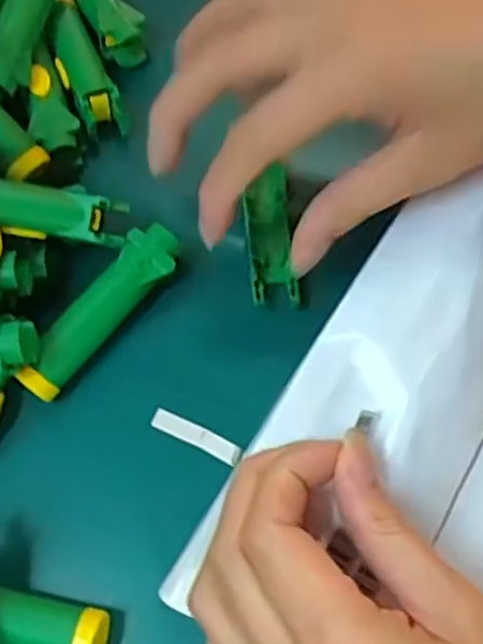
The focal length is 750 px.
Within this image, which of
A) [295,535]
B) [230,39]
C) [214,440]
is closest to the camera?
[295,535]

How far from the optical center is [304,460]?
0.242m

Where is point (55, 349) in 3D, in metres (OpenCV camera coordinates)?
(-0.072, 0.010, 0.291)

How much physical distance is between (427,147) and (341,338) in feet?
0.245

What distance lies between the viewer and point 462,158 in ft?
0.795

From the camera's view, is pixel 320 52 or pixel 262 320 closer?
pixel 320 52

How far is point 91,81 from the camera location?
0.330 metres

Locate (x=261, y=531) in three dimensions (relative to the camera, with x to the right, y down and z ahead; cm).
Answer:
(0.6, 6.2, 22.1)

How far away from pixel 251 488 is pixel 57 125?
0.591 ft

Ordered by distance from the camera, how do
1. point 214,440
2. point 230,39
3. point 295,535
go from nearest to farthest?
point 295,535, point 230,39, point 214,440

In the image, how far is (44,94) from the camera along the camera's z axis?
327 millimetres

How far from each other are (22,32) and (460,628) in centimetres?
28.9

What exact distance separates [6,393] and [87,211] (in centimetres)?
7.7

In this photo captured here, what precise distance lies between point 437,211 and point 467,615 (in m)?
0.135

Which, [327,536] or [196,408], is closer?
[327,536]

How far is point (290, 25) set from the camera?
0.792ft

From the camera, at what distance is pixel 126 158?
34.2 centimetres

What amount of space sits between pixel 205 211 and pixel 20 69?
0.124 metres

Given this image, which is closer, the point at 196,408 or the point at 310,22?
the point at 310,22

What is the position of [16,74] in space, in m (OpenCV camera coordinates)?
(-0.096, -0.106, 0.321)

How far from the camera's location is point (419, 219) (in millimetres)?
268

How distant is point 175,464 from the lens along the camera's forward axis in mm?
298

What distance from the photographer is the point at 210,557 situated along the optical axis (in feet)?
0.765
